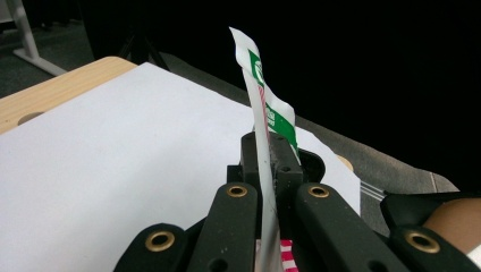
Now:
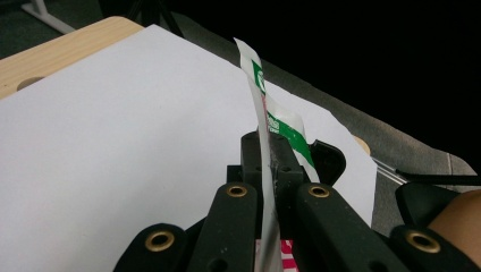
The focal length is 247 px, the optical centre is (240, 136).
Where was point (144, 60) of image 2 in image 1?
[138, 94]
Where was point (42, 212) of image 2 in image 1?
[42, 237]
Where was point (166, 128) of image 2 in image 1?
[161, 154]
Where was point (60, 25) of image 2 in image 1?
[52, 68]
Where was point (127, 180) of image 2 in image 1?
[125, 203]
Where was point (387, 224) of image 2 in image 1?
hidden
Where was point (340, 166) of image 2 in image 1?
[320, 170]
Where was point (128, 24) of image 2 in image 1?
[123, 63]
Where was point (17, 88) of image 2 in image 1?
[18, 123]
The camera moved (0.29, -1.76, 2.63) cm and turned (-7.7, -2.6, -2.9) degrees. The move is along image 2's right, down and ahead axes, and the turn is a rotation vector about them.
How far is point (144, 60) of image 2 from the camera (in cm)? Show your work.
Same point in image 1: (138, 94)
Lens distortion: small
With the camera's turn undone = (138, 94) rotated by (7.7, 2.6, 2.9) degrees = (151, 55)
Parallax in x = 151 − 144 = 7 px, too small to triangulate
Estimated depth ≈ 43.0 cm
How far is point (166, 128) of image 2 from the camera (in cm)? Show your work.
Same point in image 1: (161, 154)
Lens distortion: small
With the camera's turn undone = (161, 154) rotated by (7.7, 2.6, 2.9) degrees = (173, 117)
Parallax in y = 117 − 128 = -11 px
Pixels from centre = 117 − 136 = -19 px
Depth = (focal length × move down − pixels from centre × move ahead) / parallax = (247 × (-1.76) − (-19) × 2.63) / (-11) = (-434.72 − (-49.97)) / (-11) = -384.75 / (-11) = 35.0 cm
